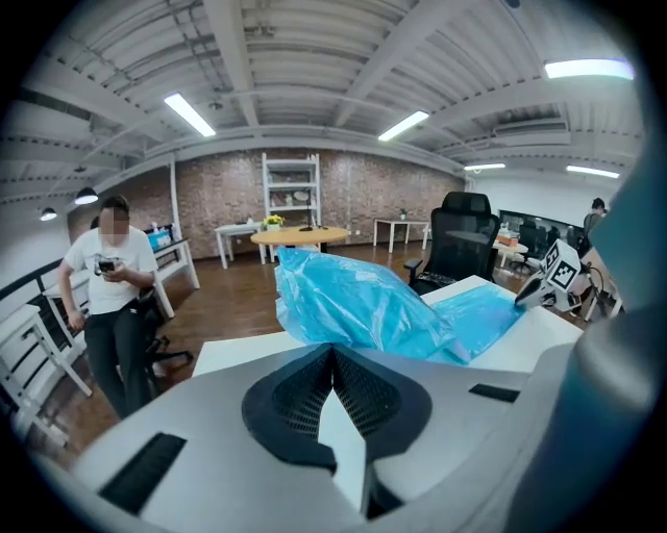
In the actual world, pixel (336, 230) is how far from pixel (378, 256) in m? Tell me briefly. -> Approximately 1.9 m.
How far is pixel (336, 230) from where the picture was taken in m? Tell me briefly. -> About 1.6 m from the camera.
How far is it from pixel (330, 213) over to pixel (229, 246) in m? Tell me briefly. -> About 2.4 m.
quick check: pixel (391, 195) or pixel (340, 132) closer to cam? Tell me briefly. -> Pixel (340, 132) is in front.
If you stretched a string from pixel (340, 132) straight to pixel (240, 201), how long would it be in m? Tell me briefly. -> 2.5 m
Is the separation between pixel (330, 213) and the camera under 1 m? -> no
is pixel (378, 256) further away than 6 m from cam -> no
